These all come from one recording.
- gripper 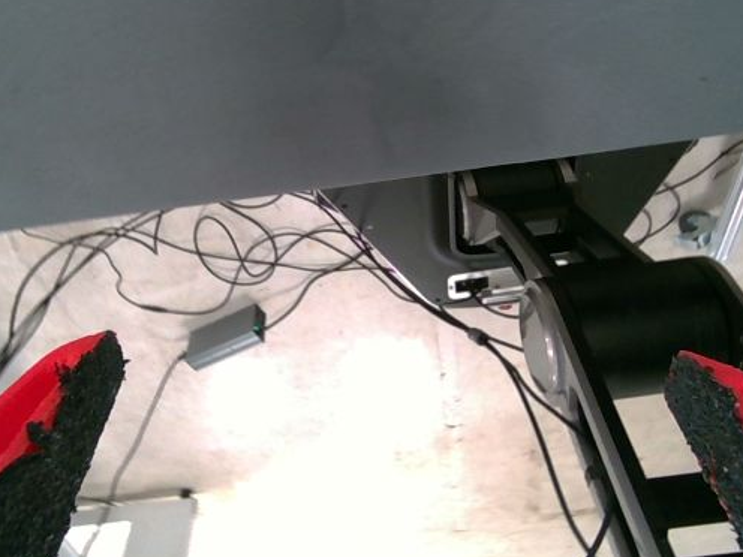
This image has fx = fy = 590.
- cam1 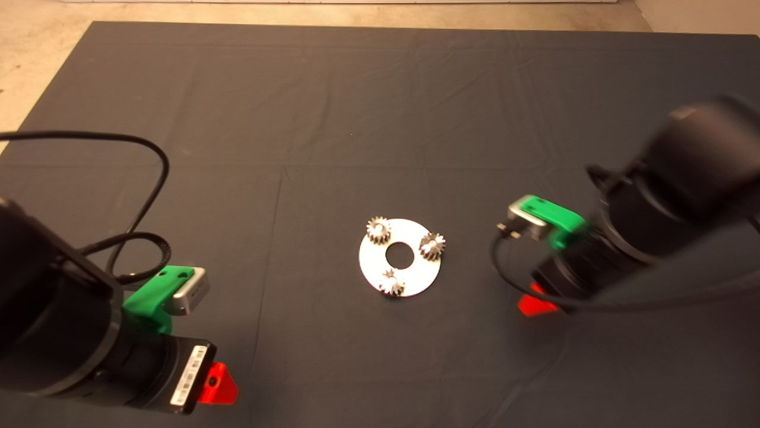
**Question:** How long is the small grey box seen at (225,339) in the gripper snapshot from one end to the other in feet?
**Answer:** around 0.7 ft

